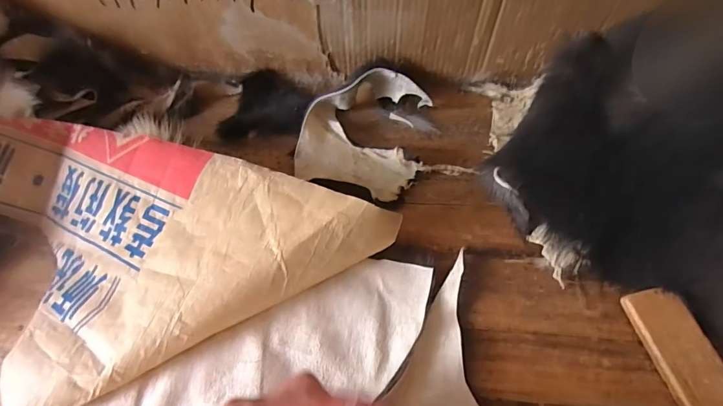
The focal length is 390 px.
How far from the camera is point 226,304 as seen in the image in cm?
31.9

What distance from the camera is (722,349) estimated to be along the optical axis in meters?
0.32

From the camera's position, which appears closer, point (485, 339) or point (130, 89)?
point (485, 339)

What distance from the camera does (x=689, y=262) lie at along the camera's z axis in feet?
1.09

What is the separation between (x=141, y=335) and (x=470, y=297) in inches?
10.92

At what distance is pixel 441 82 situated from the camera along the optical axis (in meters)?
0.48

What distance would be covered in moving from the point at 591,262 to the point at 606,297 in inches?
1.28

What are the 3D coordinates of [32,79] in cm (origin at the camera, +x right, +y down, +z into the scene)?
(-35.2, -13.2, 42.0)

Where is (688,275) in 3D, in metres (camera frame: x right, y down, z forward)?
(0.276, 0.061, 0.332)

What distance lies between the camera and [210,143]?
0.45 meters

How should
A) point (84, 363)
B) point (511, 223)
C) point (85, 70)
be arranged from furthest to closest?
point (85, 70) → point (511, 223) → point (84, 363)

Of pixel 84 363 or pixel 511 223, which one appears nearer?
pixel 84 363

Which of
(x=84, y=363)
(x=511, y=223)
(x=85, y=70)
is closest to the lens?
(x=84, y=363)

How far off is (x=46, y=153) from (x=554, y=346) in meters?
0.52

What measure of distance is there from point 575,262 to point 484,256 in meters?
0.08

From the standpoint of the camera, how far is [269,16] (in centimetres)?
41.9

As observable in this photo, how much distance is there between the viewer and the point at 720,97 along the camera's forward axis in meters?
0.31

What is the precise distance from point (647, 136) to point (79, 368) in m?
0.51

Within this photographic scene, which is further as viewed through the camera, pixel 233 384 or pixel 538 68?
pixel 538 68

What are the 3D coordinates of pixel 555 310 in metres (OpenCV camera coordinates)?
(0.170, 0.094, 0.345)

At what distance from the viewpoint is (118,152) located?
39.5cm

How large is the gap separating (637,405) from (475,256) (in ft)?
0.54

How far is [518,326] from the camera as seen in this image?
0.34 meters
